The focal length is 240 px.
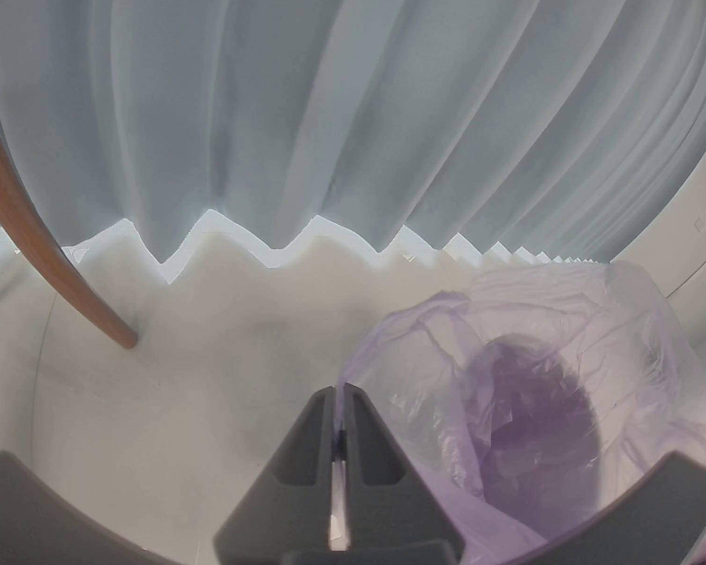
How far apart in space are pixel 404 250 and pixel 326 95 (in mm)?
399

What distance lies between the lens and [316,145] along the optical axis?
282 millimetres

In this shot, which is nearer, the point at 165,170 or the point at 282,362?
the point at 165,170

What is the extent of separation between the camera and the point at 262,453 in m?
0.25

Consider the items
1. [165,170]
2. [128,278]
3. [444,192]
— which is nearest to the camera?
[165,170]

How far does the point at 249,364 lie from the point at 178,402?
0.11 m

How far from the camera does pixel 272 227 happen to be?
369 mm

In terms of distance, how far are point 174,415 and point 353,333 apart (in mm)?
284

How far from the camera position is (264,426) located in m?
0.27

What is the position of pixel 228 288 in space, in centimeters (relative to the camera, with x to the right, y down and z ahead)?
(-19.4, 1.2, 34.9)

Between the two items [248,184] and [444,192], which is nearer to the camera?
[248,184]

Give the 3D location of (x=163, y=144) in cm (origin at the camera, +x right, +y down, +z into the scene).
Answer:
(-20.8, -15.1, 19.4)

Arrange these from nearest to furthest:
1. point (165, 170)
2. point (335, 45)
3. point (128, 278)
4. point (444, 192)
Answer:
point (335, 45), point (165, 170), point (128, 278), point (444, 192)

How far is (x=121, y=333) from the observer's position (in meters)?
0.21

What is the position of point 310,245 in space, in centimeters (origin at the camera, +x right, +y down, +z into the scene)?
(-8.2, -7.0, 46.1)

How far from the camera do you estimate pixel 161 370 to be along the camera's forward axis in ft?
0.81

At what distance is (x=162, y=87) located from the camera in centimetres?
14.6

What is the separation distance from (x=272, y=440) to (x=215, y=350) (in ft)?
0.46

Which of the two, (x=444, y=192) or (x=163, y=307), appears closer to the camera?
(x=163, y=307)

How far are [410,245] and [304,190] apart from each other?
31.6 cm

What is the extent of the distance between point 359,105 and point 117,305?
0.47 meters

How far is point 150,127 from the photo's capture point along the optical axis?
163 mm

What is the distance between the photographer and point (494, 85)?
0.29m
